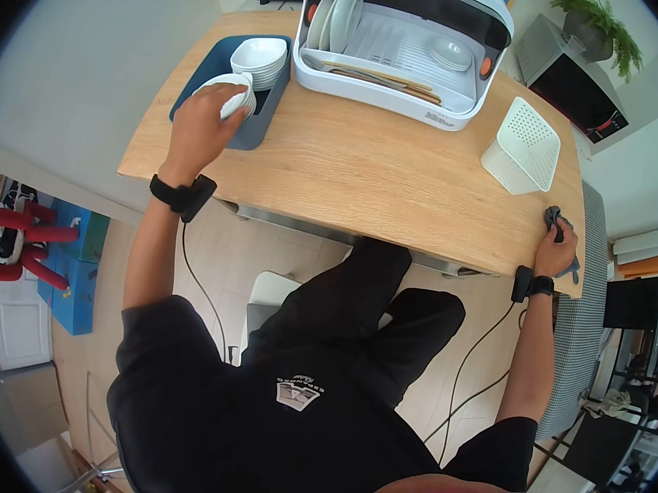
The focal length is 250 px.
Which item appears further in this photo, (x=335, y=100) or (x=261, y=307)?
(x=261, y=307)

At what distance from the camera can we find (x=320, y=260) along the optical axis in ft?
3.906

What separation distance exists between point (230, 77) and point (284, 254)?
2.821 ft

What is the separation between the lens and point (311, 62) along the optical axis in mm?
390

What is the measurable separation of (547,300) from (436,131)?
399 millimetres

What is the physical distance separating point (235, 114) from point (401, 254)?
0.615 metres

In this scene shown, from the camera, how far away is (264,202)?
41.2 cm

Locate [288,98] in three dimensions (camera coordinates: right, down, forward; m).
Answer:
(-0.087, -0.304, 0.453)

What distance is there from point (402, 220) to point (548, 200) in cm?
42.4

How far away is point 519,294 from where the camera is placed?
37.9 centimetres

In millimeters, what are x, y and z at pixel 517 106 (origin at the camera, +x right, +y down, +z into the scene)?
(417, -316, 380)

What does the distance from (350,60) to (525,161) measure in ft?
1.425

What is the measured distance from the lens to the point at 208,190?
331 mm

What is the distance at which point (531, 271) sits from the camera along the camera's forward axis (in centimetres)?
37.4

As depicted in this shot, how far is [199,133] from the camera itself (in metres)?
0.247

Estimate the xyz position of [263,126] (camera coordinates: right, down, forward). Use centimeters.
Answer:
(-11.9, -21.3, 40.6)

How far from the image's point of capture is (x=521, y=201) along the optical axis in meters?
0.435

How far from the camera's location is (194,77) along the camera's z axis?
1.107 feet

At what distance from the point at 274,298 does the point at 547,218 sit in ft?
2.364
